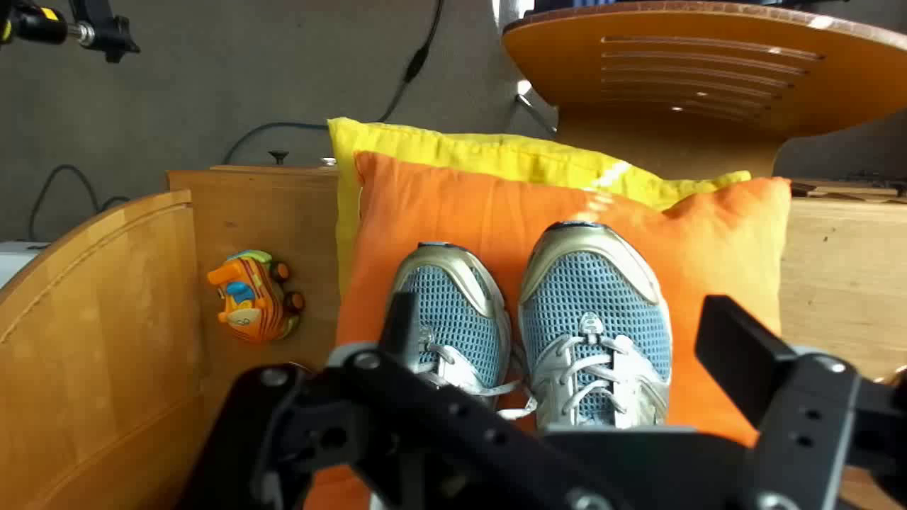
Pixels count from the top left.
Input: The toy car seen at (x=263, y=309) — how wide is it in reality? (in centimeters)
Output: roughly 8.5 centimeters
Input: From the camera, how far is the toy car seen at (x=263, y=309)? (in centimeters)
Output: roughly 63.8 centimeters
